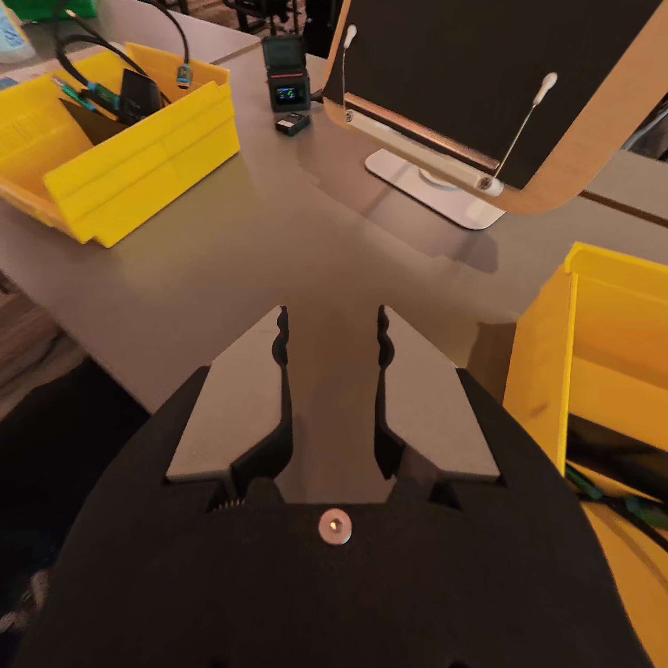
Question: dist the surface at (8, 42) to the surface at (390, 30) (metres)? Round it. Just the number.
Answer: 0.88

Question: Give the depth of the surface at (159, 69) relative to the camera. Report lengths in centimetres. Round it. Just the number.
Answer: 44

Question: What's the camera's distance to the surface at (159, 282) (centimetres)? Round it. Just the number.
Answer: 34

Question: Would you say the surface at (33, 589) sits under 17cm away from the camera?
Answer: No.

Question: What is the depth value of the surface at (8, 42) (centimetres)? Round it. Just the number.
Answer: 61

